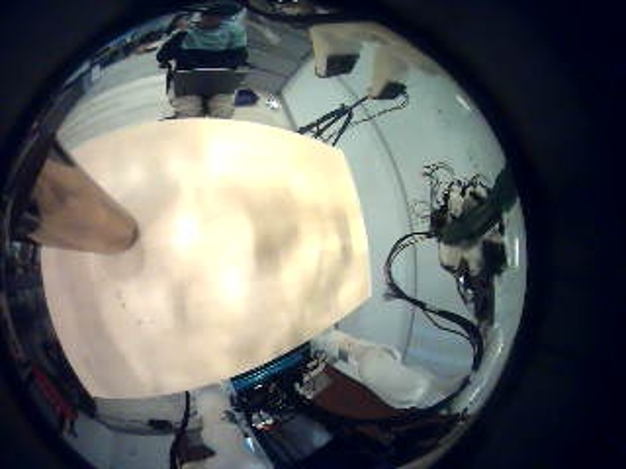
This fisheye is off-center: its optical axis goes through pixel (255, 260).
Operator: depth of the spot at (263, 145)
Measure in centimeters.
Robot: Roughly 39.3 cm.
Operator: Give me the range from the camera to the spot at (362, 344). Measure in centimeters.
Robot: Somewhere near 34.9 cm.
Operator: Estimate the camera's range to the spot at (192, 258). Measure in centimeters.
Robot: I'd estimate 30.9 cm.
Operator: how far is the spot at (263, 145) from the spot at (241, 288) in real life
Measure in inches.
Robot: Just about 17.4 in.
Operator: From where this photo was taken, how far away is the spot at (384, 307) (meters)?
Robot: 0.910 m, roughly.
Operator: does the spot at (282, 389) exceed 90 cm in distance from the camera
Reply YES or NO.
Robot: NO
